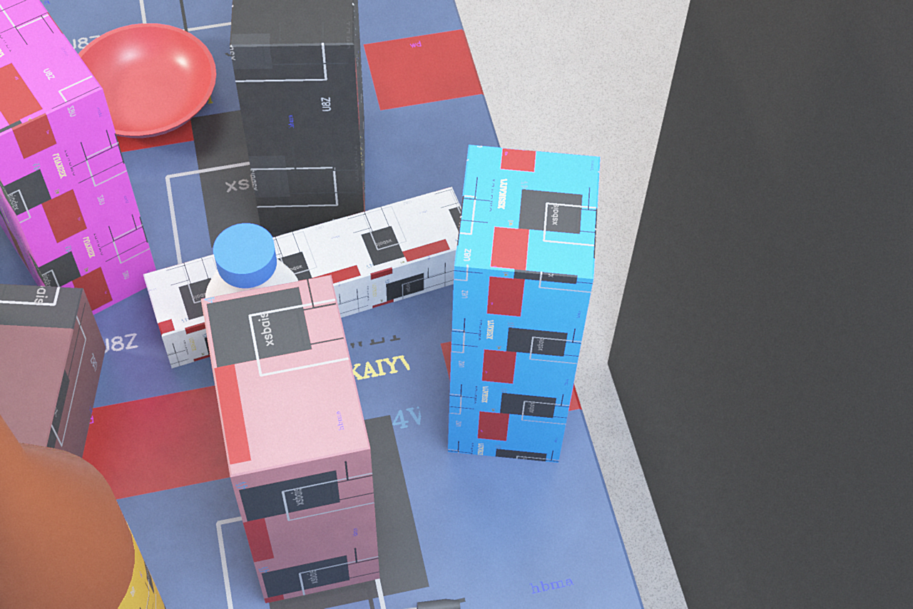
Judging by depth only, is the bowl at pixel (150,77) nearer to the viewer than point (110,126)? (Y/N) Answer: N.
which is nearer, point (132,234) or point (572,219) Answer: Point (572,219).
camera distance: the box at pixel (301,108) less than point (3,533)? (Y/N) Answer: N.
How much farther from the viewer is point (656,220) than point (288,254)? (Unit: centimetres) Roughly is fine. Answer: 54 centimeters.
